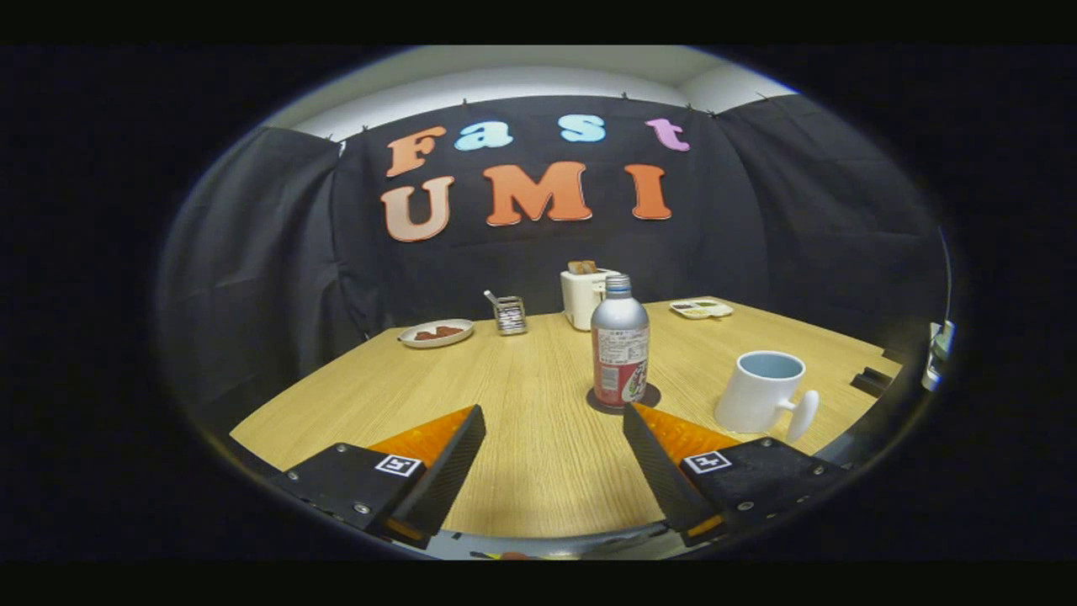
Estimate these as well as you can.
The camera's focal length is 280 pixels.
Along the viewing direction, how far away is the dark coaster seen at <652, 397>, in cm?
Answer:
29.7 centimetres.
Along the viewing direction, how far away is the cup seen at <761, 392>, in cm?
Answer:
16.8 centimetres.
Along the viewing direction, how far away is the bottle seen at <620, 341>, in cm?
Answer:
26.6 centimetres.
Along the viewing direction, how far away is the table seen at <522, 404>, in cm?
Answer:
32.9 centimetres.
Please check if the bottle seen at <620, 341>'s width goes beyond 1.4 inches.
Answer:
Yep.
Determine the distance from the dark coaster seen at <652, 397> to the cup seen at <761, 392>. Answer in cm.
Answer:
14.5 centimetres.
